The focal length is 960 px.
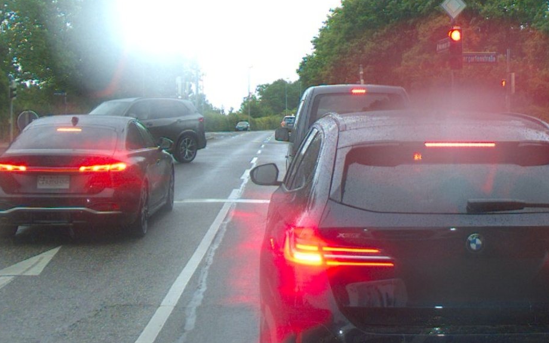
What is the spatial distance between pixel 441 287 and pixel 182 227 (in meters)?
8.88

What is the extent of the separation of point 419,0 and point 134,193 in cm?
5019

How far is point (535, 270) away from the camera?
4127mm

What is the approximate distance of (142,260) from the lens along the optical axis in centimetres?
1039

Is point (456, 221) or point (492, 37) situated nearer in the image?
point (456, 221)

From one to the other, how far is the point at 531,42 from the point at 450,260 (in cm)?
5048

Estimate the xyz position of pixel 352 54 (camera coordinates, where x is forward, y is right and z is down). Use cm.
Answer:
(6522, 530, -761)

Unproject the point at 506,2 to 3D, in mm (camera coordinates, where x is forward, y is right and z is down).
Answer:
(57068, 13968, -9700)

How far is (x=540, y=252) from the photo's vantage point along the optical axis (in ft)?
13.5

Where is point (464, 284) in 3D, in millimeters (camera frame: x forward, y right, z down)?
(4121, 811, 461)

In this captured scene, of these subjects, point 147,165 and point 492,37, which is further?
point 492,37

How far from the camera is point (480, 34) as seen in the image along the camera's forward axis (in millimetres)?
56869

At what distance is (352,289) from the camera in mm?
4198

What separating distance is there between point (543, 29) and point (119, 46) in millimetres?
40484

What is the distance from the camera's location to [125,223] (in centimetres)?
1121

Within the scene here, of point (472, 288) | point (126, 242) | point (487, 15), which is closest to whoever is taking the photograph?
point (472, 288)

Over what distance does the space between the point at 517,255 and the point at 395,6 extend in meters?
61.2

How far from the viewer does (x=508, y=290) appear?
408 cm

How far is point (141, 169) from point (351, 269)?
748 cm

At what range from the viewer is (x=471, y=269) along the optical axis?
4.17m

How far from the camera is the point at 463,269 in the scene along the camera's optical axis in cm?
417

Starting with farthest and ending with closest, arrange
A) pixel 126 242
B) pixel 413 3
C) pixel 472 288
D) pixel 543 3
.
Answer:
pixel 413 3 > pixel 543 3 > pixel 126 242 > pixel 472 288
